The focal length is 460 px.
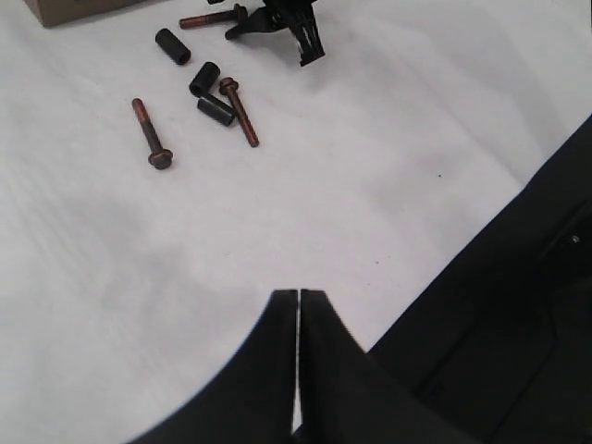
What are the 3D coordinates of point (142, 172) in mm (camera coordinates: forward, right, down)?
(387, -130, -25)

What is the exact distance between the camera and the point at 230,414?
2.55 inches

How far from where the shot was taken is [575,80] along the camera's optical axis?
0.627 metres

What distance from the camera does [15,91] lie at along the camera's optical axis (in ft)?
1.273

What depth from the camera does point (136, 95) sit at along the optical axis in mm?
420

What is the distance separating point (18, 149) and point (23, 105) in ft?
0.141

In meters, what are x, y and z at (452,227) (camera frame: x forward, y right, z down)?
(0.452, 0.154, 0.025)

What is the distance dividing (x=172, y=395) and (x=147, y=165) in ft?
0.609

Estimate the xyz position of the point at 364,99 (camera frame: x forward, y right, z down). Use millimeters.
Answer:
(499, 74, -112)

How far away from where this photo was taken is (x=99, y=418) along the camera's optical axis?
30.0cm

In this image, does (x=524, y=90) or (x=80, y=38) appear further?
(x=524, y=90)

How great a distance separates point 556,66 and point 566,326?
37.5cm

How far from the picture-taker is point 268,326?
0.094 meters

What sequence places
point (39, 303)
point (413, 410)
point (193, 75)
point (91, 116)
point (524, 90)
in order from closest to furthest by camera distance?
1. point (413, 410)
2. point (39, 303)
3. point (91, 116)
4. point (193, 75)
5. point (524, 90)

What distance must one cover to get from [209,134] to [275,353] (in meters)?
0.359

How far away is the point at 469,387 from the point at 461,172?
21.7cm

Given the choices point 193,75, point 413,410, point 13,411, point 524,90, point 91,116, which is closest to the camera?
point 413,410

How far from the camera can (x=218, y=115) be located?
0.424 meters

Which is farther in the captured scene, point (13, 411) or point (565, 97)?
point (565, 97)

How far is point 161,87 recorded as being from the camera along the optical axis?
43.2 cm

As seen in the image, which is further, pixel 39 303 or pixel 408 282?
pixel 408 282

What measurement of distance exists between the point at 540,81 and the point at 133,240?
1.776 ft

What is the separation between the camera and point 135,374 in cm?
31.7
